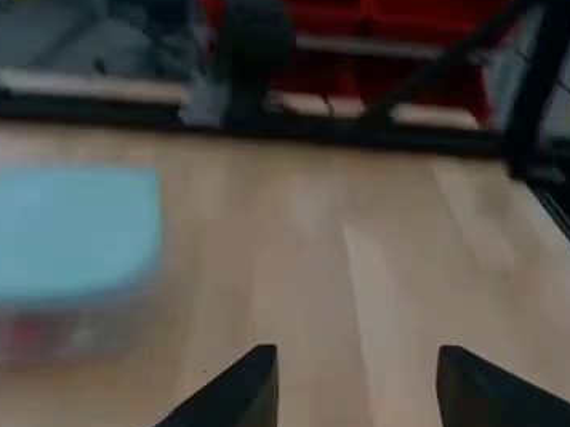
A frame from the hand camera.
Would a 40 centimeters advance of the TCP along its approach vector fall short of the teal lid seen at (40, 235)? Nope.
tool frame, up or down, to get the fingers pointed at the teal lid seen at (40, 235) Down.
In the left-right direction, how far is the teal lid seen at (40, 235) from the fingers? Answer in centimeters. 19.3 centimeters to the left.
